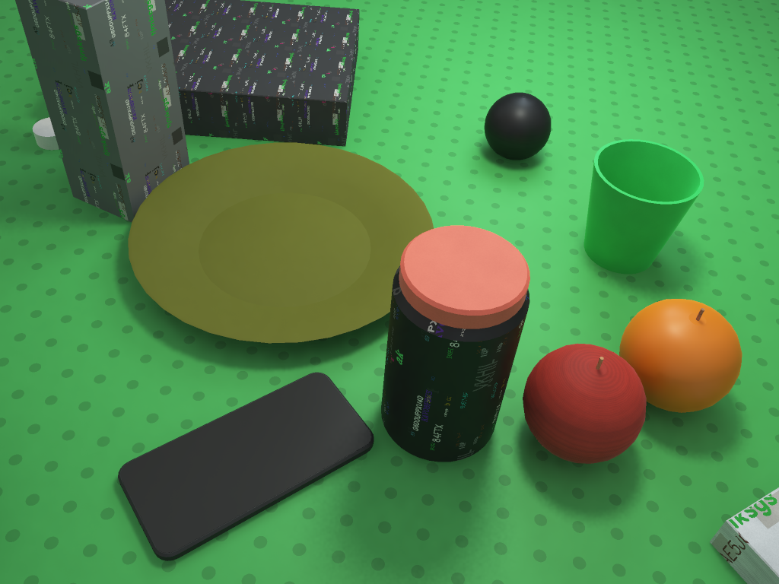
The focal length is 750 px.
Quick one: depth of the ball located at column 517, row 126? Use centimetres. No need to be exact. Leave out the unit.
73
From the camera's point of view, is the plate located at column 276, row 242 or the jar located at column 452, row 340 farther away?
plate
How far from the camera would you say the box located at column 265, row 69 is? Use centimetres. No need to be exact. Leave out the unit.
77
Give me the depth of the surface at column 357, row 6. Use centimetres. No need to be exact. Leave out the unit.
100
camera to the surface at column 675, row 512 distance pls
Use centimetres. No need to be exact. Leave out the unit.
50
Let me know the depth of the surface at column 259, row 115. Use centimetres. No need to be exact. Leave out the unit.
75
